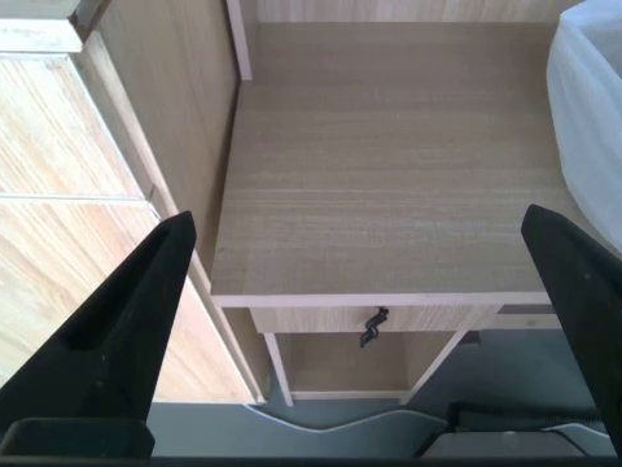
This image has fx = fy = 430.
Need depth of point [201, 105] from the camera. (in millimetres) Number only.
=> 447
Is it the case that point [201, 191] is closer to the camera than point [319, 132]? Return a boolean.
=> true
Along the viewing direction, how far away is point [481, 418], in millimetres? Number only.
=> 1012
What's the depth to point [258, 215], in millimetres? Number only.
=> 471
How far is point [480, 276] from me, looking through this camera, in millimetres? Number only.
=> 427
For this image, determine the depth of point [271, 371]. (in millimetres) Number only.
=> 1041
